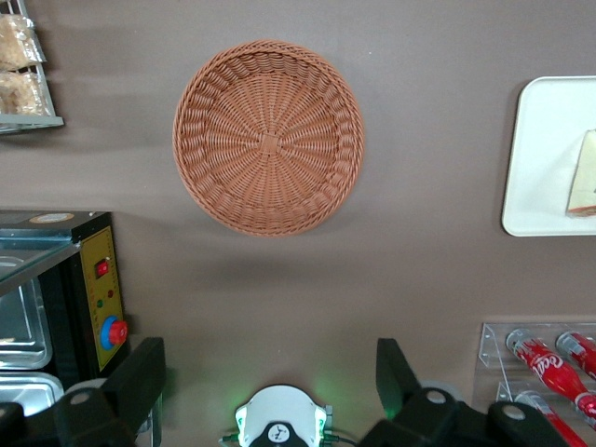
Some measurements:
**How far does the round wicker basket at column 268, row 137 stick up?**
5.7 cm

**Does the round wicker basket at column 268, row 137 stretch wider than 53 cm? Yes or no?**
no

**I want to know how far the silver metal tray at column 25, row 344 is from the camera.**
60.7 cm

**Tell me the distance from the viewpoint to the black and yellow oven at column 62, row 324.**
56.8 cm

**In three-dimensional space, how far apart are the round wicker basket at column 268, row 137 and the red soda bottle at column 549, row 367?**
62.6 cm

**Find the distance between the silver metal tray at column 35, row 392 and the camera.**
60.2 cm

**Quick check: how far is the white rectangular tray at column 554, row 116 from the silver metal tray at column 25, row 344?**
96.2 cm

